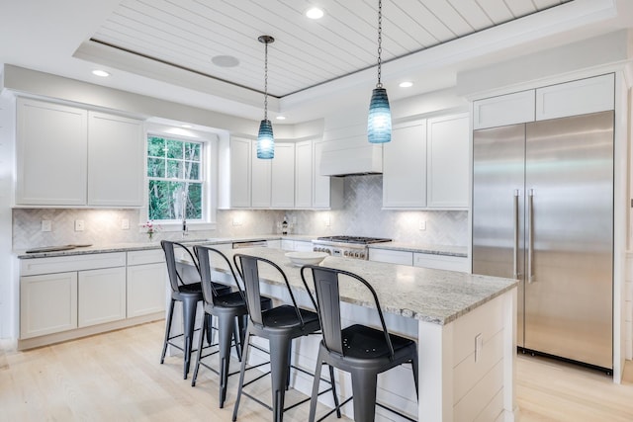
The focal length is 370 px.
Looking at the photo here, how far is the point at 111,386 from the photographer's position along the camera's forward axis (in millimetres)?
2699

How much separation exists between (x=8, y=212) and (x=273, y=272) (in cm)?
300

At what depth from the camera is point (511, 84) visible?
3.15 m

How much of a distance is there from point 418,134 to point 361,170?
0.80 meters

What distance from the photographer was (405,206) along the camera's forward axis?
4.38m

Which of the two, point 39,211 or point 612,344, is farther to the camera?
point 39,211

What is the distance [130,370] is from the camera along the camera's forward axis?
2.98m

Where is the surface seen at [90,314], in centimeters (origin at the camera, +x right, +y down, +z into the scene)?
(-225, 103, 372)

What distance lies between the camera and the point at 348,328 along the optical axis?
1949 millimetres

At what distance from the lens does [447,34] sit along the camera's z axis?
307 centimetres

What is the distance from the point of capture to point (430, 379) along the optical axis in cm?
153

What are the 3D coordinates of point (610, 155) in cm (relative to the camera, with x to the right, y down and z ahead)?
(216, -41, 275)

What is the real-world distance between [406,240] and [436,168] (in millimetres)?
1076

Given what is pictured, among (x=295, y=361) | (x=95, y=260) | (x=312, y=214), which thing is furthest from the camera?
(x=312, y=214)

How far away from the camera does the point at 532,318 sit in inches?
123

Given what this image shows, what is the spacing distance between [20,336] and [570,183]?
4.81m

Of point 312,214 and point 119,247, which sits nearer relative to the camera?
point 119,247

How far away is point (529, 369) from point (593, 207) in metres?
1.35

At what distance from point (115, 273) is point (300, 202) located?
2628 millimetres

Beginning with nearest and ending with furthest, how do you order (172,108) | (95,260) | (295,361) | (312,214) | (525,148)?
(295,361)
(525,148)
(95,260)
(172,108)
(312,214)

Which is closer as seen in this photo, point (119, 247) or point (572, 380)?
point (572, 380)

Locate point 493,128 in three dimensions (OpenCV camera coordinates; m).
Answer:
(1.57, -0.73, 3.33)

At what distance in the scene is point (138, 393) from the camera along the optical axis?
2600 mm
